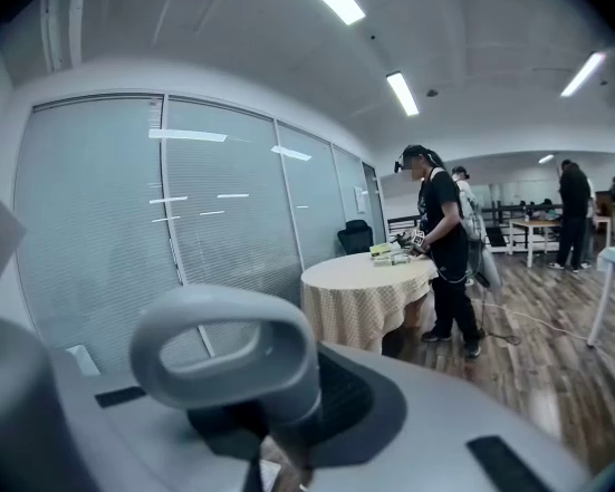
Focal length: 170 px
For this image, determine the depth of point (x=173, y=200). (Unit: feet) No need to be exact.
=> 3
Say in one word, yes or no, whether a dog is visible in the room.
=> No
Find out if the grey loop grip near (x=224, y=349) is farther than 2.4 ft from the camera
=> yes
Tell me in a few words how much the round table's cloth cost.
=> Can't tell from the photo
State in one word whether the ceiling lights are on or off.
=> On
